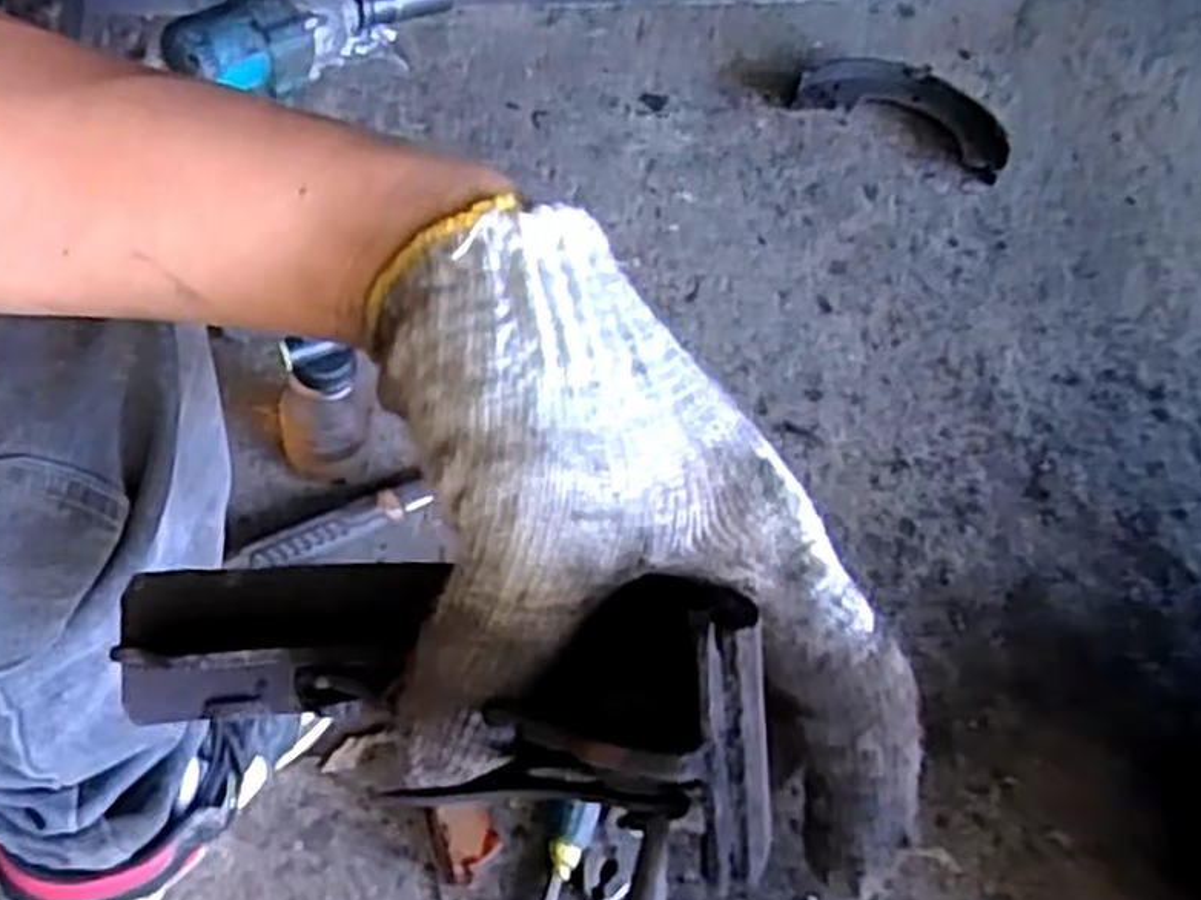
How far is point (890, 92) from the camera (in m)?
1.07
